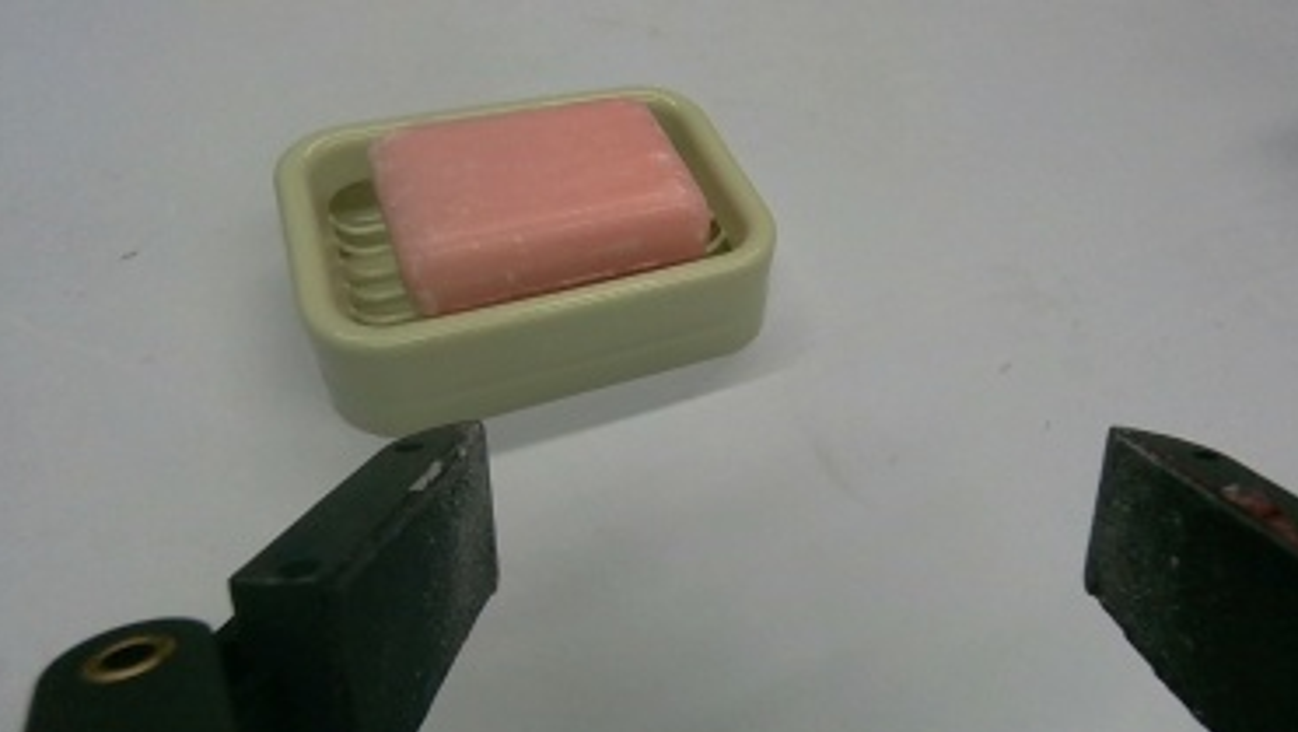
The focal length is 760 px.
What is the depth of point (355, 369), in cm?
17.5
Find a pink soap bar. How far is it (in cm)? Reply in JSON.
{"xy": [540, 201], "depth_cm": 18.4}
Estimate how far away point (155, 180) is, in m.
0.233
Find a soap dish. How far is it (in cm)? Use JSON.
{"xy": [467, 366], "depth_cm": 18.3}
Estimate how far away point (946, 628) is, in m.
0.183
